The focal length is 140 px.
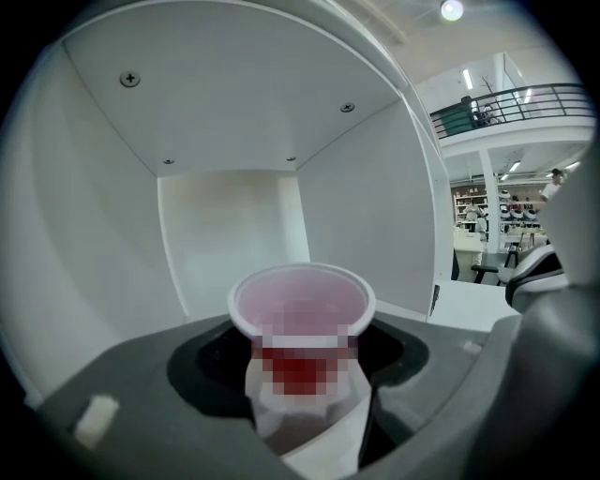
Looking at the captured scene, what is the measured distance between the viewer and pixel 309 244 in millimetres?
279

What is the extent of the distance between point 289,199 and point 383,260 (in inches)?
10.15

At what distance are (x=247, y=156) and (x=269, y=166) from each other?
5.5 centimetres

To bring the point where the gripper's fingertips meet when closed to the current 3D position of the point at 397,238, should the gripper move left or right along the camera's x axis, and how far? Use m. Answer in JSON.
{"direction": "right", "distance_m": 0.094}

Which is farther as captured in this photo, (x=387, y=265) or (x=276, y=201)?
(x=276, y=201)

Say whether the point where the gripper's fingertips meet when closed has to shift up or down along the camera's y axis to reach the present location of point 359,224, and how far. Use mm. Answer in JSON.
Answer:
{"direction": "up", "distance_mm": 76}

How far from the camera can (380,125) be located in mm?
115

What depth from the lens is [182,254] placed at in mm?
238

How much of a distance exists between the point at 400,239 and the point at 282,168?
224mm

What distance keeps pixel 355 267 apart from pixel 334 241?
0.05 meters

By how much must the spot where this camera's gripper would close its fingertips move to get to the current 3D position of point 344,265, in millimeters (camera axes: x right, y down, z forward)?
(58, -17, 100)

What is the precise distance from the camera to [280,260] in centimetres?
33.9

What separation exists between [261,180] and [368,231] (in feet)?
0.86

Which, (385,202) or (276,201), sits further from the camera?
(276,201)

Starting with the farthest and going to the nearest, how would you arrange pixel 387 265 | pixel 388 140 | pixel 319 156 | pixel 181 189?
pixel 181 189 > pixel 319 156 > pixel 387 265 > pixel 388 140

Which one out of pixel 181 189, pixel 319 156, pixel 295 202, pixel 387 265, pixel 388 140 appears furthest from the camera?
pixel 295 202

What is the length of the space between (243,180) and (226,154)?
0.14 meters

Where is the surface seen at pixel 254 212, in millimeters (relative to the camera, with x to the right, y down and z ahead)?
(-106, -66, 305)

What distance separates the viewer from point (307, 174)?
0.24 metres

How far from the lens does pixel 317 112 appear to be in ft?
0.37

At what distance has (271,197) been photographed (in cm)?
32.0

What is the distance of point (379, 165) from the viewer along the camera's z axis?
132mm

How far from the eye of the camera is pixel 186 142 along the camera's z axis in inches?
4.22

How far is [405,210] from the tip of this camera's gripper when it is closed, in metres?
0.13

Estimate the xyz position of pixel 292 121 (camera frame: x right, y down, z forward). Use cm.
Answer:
(-0.9, -12.8, 12.4)

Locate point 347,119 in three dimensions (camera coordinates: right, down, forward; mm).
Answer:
(52, -139, 127)

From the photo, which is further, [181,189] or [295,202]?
[295,202]
